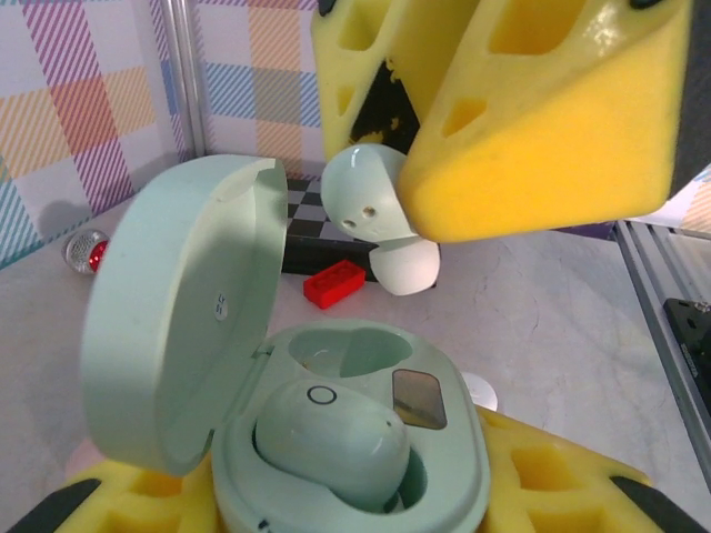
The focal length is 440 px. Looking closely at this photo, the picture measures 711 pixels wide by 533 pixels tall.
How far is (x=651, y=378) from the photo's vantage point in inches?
15.71

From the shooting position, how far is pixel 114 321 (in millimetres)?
46

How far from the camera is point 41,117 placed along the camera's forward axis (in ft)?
1.761

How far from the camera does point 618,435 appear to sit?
34.6cm

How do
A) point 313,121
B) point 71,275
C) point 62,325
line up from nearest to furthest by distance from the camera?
point 62,325
point 71,275
point 313,121

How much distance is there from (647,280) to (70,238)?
2.217 ft

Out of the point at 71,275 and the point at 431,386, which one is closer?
the point at 431,386

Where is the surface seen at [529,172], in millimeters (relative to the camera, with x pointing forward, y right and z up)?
(57, 24, 13)

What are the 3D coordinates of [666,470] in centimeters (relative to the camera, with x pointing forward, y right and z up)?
(32.3, 23.7, -15.1)

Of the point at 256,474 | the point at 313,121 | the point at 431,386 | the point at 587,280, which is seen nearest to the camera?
the point at 256,474

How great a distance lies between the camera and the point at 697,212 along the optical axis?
634 millimetres

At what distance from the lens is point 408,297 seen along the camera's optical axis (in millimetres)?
485

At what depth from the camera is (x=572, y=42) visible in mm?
49

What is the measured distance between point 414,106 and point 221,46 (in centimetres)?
76.9

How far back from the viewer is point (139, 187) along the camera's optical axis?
72.1cm

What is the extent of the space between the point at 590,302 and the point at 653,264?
0.489 feet

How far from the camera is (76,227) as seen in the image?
0.613 m

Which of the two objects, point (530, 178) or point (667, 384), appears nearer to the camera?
point (530, 178)

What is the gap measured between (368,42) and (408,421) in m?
0.070

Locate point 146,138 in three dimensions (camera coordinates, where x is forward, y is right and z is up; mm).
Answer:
(716, -336, 214)

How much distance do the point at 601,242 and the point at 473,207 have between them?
0.643m

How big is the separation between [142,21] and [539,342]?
28.30 inches

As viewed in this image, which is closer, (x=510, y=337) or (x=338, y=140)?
(x=338, y=140)
